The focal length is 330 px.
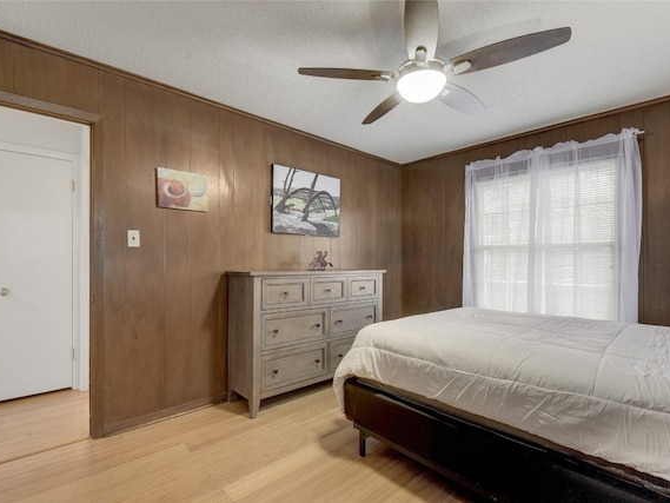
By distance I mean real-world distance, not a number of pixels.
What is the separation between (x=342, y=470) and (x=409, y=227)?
316cm

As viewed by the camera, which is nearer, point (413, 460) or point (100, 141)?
point (413, 460)

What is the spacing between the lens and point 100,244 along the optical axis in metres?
2.10

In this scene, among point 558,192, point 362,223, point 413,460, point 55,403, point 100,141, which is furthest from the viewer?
point 362,223

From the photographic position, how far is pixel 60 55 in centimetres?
198

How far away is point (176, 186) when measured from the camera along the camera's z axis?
2.44 m

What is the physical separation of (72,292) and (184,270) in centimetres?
137

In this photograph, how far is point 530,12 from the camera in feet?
5.65

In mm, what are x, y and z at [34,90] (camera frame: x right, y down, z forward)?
(-1792, -962, 1904)

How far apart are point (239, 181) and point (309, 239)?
3.06 ft

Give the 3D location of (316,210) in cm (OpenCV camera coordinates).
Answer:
(-20, -43, 343)

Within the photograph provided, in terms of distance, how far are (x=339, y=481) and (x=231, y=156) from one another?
2450mm

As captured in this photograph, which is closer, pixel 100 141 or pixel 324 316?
pixel 100 141

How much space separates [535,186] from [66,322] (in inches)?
179

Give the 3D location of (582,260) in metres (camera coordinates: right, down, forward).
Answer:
(2.17, 0.08, 2.99)

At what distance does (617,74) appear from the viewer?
7.61 ft

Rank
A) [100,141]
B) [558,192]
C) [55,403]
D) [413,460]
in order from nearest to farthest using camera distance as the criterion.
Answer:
[413,460] < [100,141] < [55,403] < [558,192]

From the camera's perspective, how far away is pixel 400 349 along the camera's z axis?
5.75ft

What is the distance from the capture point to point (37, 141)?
2.79 metres

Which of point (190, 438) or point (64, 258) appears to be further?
point (64, 258)

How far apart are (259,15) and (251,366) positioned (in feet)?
7.21

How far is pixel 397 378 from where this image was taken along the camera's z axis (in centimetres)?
172

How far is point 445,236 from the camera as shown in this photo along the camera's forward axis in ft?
13.2
